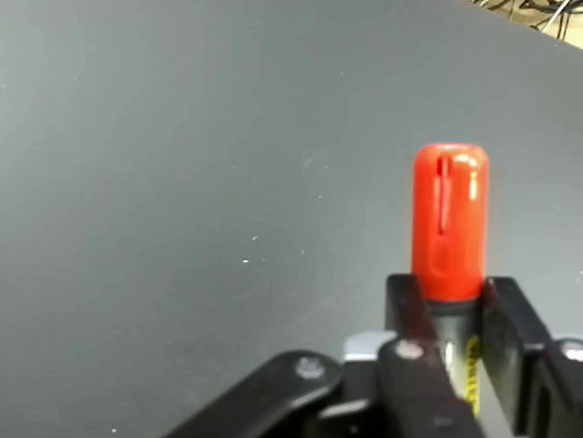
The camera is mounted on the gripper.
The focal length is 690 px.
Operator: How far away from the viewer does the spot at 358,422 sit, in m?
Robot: The camera is 0.12 meters from the spot at 358,422.
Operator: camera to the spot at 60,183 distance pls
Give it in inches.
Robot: It's roughly 13 inches from the lens.
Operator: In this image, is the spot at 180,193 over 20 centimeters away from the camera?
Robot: Yes.
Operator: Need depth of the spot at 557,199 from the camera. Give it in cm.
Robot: 37 centimeters.
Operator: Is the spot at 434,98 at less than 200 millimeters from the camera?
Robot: No.
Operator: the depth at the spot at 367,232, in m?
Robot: Its depth is about 0.35 meters.
